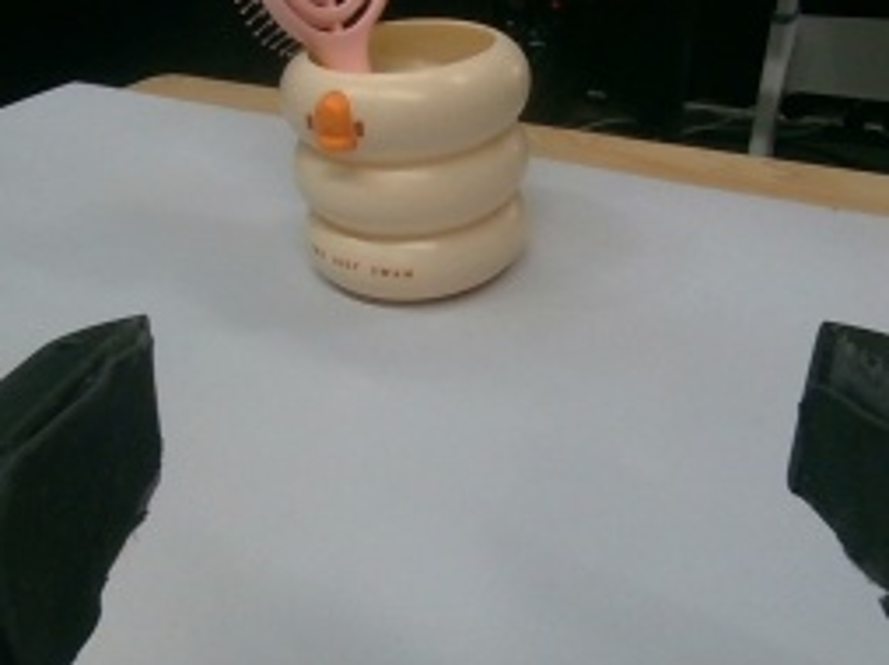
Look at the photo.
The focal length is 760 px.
How far does the camera sit from the cream holder at (411, 145)? In metres, please. 0.284 m
gripper aperture needed for the cream holder at (411, 145)? In metres, please. 0.095 m
